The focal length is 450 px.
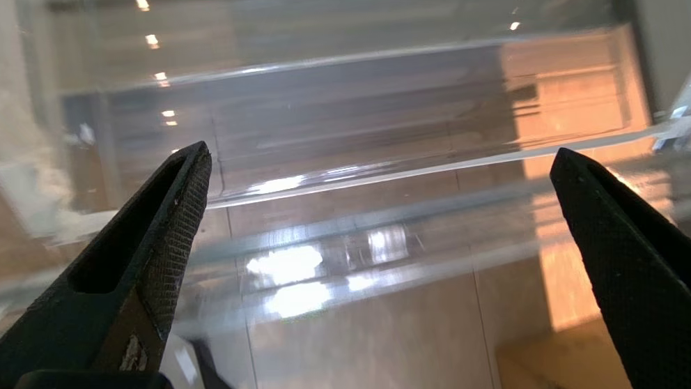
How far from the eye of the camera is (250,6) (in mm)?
327

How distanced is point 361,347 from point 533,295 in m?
0.46

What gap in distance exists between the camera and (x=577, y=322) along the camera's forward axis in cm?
117.8

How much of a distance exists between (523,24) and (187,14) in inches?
10.63

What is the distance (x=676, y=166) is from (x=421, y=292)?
0.82m

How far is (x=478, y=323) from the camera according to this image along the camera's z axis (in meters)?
1.14

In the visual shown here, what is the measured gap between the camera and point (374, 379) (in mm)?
1091

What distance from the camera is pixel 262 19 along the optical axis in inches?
12.98

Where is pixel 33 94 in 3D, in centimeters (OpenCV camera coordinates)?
(-15.7, -5.0, 22.2)

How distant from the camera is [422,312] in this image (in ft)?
3.66

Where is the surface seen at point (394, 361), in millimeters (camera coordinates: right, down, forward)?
(117, 401, 1100)

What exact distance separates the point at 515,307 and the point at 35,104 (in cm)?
115.0

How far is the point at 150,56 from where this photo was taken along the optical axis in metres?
0.31

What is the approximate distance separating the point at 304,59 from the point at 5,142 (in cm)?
19.7

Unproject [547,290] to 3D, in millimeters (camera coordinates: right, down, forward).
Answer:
(522, 247, 1167)

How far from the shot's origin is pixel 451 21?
0.36m

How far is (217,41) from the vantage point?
0.32 metres

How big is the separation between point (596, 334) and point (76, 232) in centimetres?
120.7
